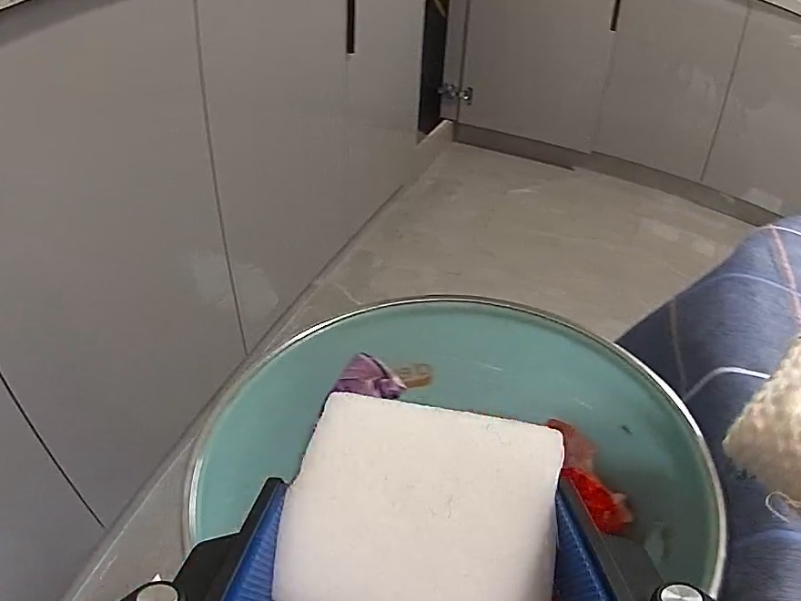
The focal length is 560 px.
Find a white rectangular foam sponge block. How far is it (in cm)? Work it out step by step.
Pixel: (420, 528)
Endpoints: (283, 506), (553, 555)
Size in the image = sqrt((553 - 283)**2 + (555 - 506)**2) = 274 px
Actual size ~ 5.5 cm
Distance = focal length * actual size / size in the image = 560 * 5.5 / 274 = 11.2 cm
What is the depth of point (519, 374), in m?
0.311
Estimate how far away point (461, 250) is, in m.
1.387
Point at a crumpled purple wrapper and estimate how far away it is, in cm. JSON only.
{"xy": [366, 378], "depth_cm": 28.7}
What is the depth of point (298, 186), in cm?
94.9
